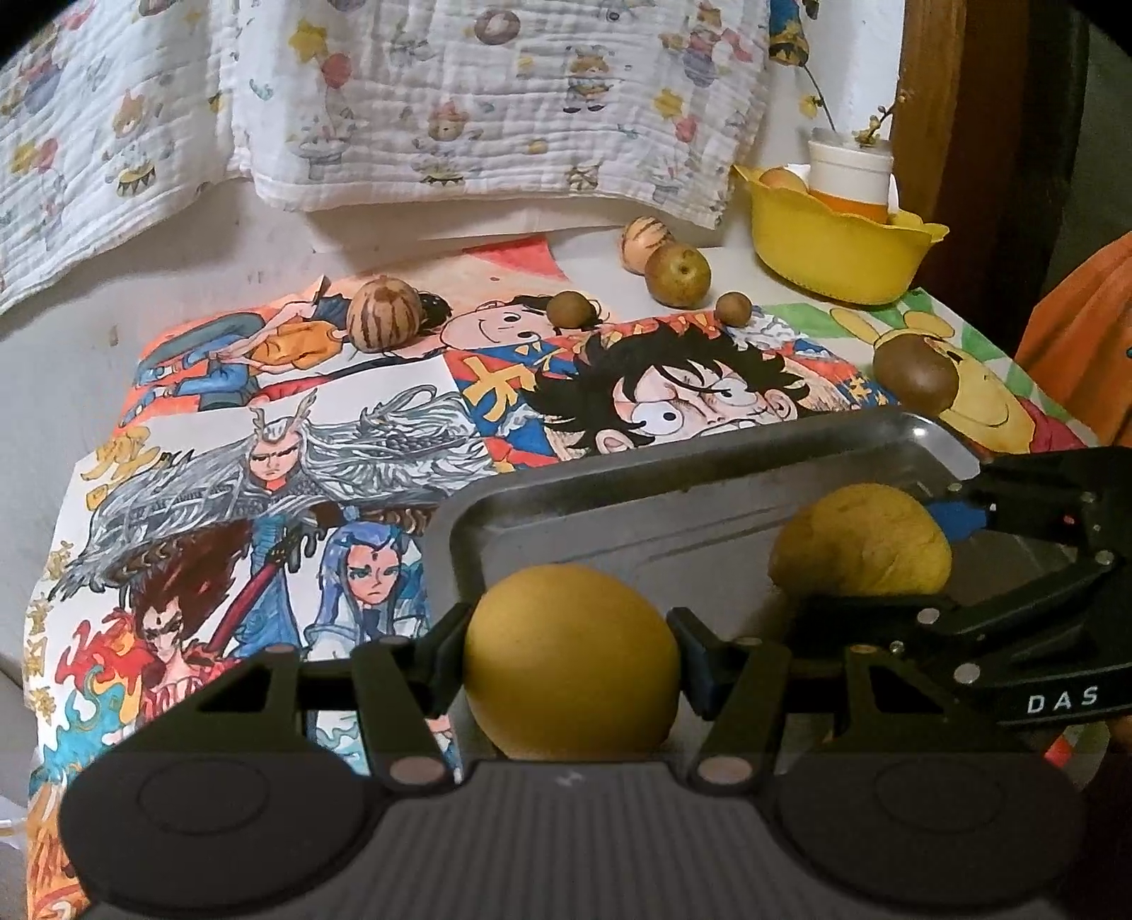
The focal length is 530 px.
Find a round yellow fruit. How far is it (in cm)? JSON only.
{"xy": [570, 659], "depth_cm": 11.1}
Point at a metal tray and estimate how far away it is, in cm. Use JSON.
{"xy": [637, 489], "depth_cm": 23.6}
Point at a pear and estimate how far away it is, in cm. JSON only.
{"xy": [860, 542], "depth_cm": 15.2}
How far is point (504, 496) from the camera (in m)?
0.22
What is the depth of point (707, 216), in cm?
46.3
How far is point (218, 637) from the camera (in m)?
0.16
